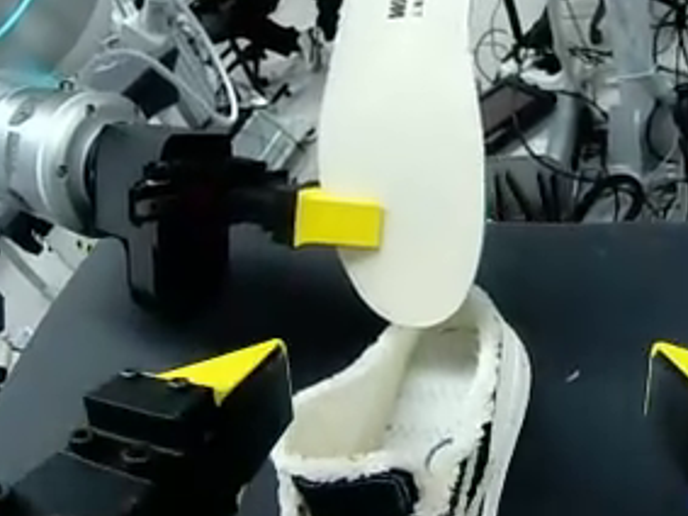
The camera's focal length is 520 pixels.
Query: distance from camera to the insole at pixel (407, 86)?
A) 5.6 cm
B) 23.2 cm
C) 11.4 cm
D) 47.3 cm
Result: B)
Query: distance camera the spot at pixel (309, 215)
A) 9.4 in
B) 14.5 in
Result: A)
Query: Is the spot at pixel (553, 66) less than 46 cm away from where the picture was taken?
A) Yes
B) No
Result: B)
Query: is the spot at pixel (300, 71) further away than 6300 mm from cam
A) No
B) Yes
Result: A)
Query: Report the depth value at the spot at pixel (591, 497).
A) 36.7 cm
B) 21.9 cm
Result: B)
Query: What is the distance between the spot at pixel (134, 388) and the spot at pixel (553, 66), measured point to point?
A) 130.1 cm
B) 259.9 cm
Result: A)
